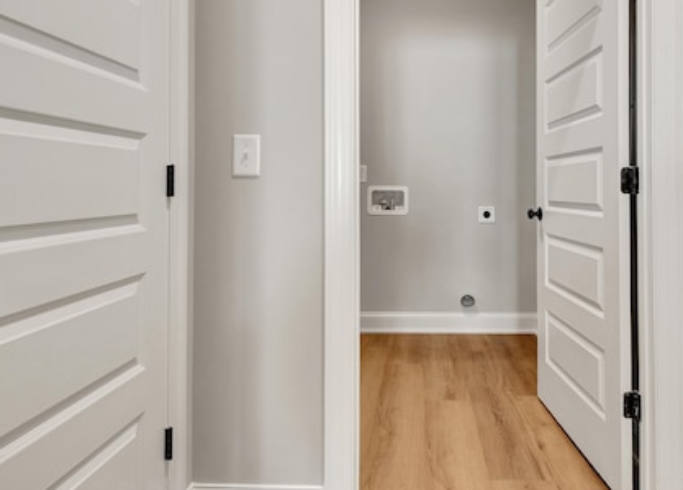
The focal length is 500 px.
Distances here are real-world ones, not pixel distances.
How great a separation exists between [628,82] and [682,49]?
0.57 feet

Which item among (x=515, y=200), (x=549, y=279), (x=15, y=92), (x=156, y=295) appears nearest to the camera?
(x=15, y=92)

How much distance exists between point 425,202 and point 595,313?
6.09 feet

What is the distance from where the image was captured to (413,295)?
11.6ft

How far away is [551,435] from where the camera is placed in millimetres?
2068

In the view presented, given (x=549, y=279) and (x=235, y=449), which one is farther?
(x=549, y=279)

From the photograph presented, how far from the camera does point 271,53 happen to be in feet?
4.90

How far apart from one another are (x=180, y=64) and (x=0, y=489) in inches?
40.8

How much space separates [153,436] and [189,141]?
0.80 metres

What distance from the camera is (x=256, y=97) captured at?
1.51 metres

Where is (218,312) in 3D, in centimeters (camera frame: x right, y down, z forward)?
(-36, 19, 158)

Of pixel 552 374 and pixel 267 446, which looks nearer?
pixel 267 446

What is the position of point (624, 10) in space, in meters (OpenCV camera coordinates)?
(0.90, -0.74, 1.44)

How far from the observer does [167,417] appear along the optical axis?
1487 millimetres

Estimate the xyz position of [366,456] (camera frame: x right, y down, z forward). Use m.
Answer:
(0.10, 0.78, 1.97)

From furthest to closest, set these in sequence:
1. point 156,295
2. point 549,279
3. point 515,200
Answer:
1. point 515,200
2. point 549,279
3. point 156,295

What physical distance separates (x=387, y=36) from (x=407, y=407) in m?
2.41

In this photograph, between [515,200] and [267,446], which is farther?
[515,200]

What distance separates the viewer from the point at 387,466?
191cm

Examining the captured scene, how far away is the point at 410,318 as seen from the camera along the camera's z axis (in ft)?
11.6

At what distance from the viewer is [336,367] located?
1.52m

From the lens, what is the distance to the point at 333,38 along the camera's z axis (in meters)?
1.44

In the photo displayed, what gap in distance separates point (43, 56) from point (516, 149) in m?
2.99
